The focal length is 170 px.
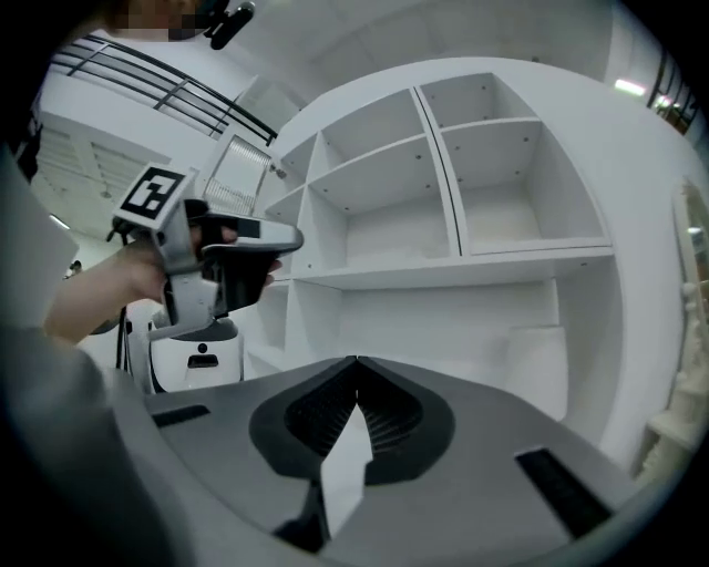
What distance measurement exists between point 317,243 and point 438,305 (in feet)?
1.384

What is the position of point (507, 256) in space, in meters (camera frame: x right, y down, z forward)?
(0.227, -0.035, 0.201)

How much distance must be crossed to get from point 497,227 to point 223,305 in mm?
639

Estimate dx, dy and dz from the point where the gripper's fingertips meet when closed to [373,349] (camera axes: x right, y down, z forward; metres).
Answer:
(0.063, 0.179, 0.424)

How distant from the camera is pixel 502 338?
35.1 centimetres

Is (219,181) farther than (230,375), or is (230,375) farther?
(230,375)

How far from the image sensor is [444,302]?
1.473 ft

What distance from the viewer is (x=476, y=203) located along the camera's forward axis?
437mm

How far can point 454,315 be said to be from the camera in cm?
42.9

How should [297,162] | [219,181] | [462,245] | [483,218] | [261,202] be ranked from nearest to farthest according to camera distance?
[462,245] < [483,218] < [219,181] < [261,202] < [297,162]

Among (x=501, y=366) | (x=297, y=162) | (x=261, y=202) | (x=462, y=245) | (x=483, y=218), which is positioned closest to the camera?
(x=462, y=245)

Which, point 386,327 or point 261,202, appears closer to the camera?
point 386,327

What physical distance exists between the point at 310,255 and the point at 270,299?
0.976ft

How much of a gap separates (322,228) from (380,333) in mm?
406

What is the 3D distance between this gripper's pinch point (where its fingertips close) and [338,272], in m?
0.274

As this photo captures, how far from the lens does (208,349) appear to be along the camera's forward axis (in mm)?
688

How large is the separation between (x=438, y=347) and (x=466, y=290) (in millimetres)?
181

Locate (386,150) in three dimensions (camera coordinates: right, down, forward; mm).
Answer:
(74, -331, 362)

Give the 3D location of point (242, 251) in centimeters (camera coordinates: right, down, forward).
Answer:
(-10.9, -2.6, 14.0)

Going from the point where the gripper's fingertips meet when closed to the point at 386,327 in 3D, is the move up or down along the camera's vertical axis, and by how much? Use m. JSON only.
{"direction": "down", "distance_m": 0.101}

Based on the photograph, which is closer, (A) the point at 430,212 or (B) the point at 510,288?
(B) the point at 510,288

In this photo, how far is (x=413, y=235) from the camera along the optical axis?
535mm

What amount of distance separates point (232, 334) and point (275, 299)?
47.8 cm

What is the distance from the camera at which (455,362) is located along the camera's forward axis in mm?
402

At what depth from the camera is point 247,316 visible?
0.561 meters

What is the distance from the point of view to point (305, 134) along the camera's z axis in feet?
3.746

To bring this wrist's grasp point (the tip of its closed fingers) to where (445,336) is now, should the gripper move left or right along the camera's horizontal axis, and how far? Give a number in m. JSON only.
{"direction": "right", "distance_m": 0.259}
